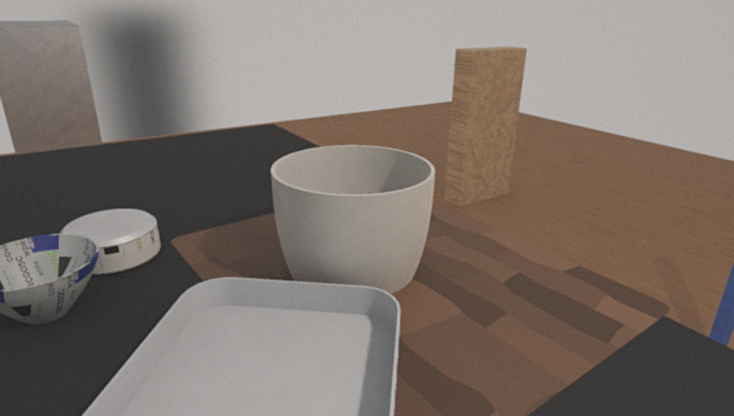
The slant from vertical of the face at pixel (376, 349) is 90 degrees.
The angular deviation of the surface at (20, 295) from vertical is 19 degrees.
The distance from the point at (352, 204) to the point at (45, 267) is 27 cm.
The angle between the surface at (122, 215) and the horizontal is 0 degrees.
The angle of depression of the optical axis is 22 degrees.
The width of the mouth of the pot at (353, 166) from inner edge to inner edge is 14 cm.
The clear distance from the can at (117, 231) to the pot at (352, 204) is 13 cm.
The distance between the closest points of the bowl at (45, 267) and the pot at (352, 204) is 14 cm.
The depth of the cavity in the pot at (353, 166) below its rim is 10 cm.
